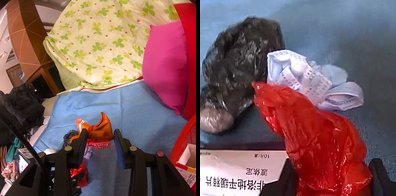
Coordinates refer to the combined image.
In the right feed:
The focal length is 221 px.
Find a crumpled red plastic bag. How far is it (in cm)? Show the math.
Position in the image: (324, 149)
Edge pixels: (295, 171), (365, 147)
Span in pixels = sqrt((365 - 295)^2 + (171 - 147)^2) = 74 px
Physical span ≈ 3.9 cm
Depth = focal length * physical span / span in pixels = 221 * 3.9 / 74 = 11.6 cm
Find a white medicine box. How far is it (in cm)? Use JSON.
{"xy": [224, 175], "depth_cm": 14.0}
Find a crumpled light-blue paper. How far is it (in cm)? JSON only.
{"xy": [310, 81], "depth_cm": 13.3}
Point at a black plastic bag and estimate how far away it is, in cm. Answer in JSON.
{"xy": [238, 70], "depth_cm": 16.2}
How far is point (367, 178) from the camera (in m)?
0.103
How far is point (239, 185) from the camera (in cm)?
13.7
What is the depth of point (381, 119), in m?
0.172
